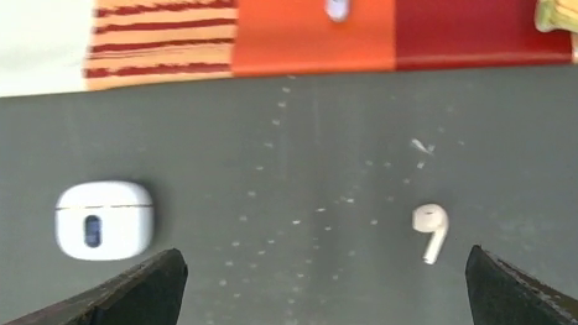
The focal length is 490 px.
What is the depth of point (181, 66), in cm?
27.8
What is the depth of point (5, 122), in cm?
30.4
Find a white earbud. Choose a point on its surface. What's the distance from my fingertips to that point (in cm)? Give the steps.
Where the fingertips would meet: at (325, 260), depth: about 14.9 cm
White earbud: at (430, 218), depth: about 25.5 cm
Ahead = object depth - fingertip depth = 25.5 - 14.9 = 10.6 cm
Right of the fingertips: about 5.2 cm
Down from the fingertips: about -0.8 cm
Total distance = sqrt(ahead^2 + right^2 + down^2) = sqrt(10.6^2 + 5.2^2 + (-0.8)^2) = 11.8 cm
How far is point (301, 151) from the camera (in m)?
0.278
